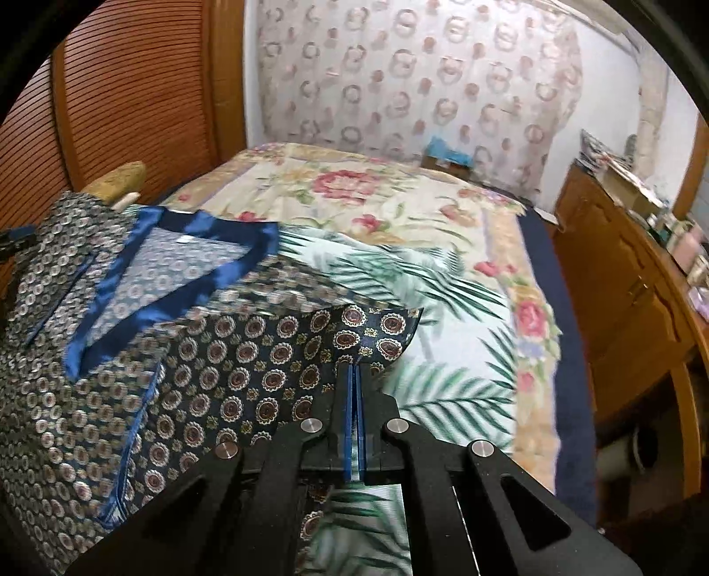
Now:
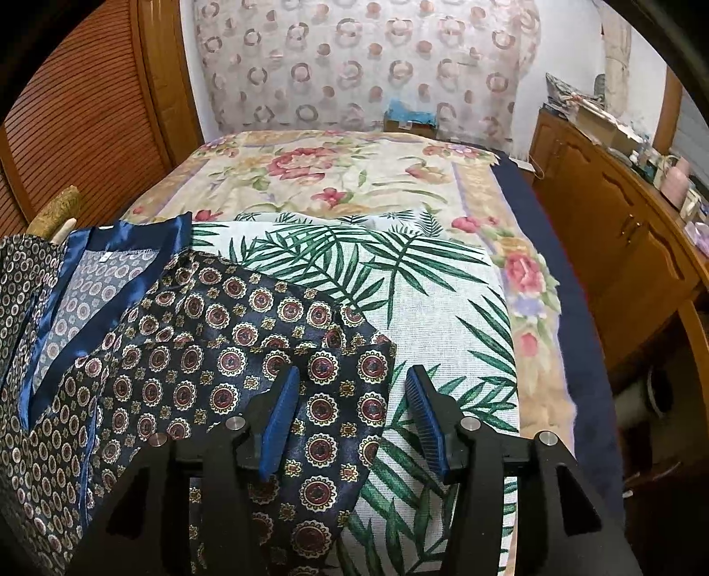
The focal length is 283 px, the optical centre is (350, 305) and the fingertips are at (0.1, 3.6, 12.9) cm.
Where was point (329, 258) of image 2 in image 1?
[395, 283]
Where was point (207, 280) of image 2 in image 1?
[303, 283]
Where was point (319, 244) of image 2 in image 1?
[385, 270]
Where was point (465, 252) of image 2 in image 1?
[487, 293]
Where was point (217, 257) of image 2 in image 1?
[306, 265]
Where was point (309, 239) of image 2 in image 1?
[380, 266]
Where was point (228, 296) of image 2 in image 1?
[322, 299]
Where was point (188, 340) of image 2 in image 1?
[290, 328]
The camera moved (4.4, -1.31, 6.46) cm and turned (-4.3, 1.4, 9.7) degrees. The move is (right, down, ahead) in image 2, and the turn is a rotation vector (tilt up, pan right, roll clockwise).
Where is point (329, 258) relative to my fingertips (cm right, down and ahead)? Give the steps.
In image 1: (395, 283)
Lens distortion: small
Without the rotation = (395, 283) rotated by (4.3, -1.4, -9.7) degrees = (382, 255)
Parallax in x = 382 - 329 = 53 px
Pixels from centre = 382 - 350 = 32 px
Depth = (focal length * move right - pixels from centre * move ahead) / parallax = (283 * 4.4 - 32 * 6.46) / 53 = (1245.2 - 206.72) / 53 = 1038.48 / 53 = 19.6 cm
Right of the camera = (x - centre x) * depth / focal length = (329 - 350) * 19.6 / 283 = -1.5 cm
Down from the camera = (y - centre y) * depth / focal length = (258 - 305) * 19.6 / 283 = -3.3 cm
From the fingertips = (right, down, depth) - fingertips = (-1.5, -3.3, 19.6) - (0.1, 3.6, 12.9) = (-1.6, -6.9, 6.7) cm
Would closing now pinch that exact spot? no
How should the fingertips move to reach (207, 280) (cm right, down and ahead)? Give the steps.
In image 1: (303, 283)
Lens distortion: too large to triangulate
Depth by eye: about 17.8 cm
Right of the camera: about -9.9 cm
Down from the camera: about -1.8 cm
From the fingertips = (right, down, depth) - fingertips = (-9.9, -1.8, 17.8) - (0.1, 3.6, 12.9) = (-10.0, -5.4, 4.9) cm
Would closing now pinch that exact spot? no
